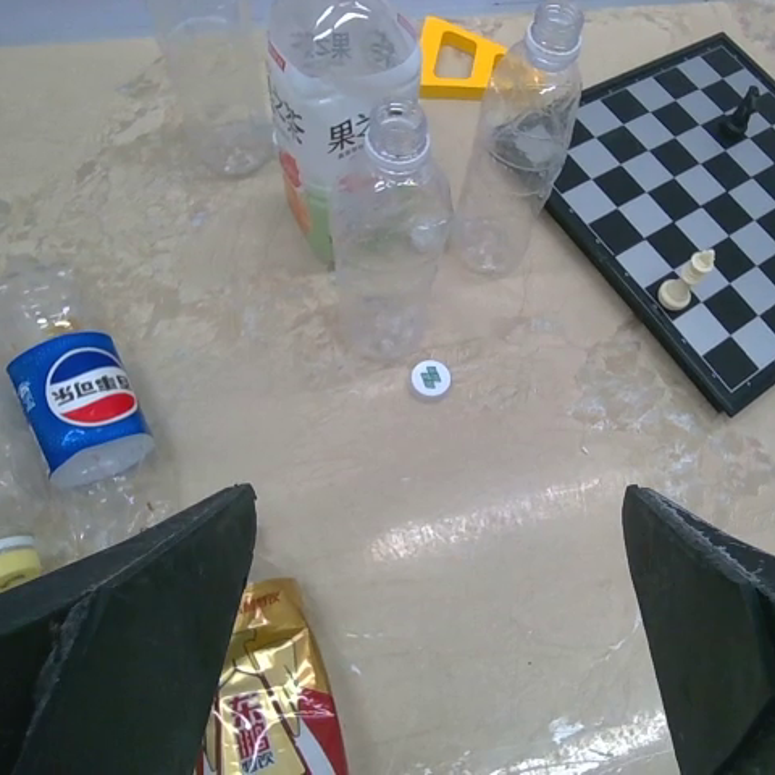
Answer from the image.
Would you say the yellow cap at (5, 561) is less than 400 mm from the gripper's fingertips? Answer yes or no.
Yes.
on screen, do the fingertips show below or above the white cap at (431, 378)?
Below.
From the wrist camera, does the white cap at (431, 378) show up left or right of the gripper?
left
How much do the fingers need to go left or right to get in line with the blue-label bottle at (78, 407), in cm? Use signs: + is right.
-22.1
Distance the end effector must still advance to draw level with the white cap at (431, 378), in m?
0.231
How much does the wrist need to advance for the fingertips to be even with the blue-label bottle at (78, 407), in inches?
6.2
